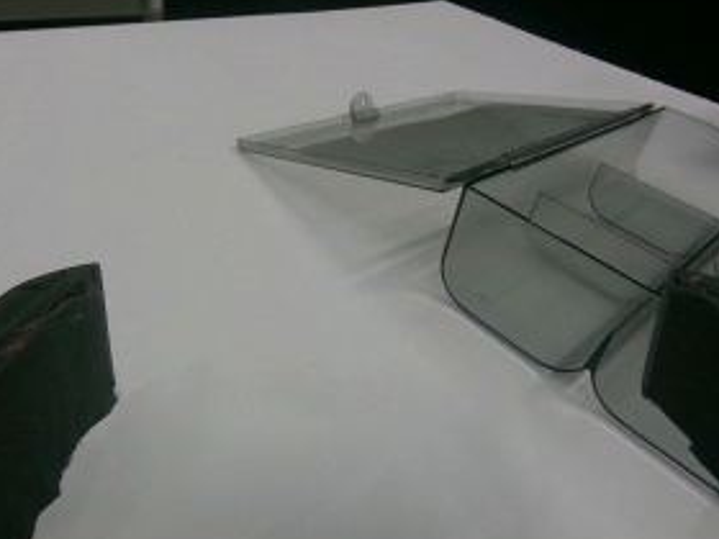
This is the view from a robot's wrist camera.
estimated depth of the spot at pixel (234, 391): 15.9 centimetres
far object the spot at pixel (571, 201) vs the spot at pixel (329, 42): The spot at pixel (329, 42)
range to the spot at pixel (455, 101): 38.0 centimetres
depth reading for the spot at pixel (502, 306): 19.4 centimetres
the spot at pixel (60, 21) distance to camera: 146.5 centimetres
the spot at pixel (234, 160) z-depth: 26.7 centimetres
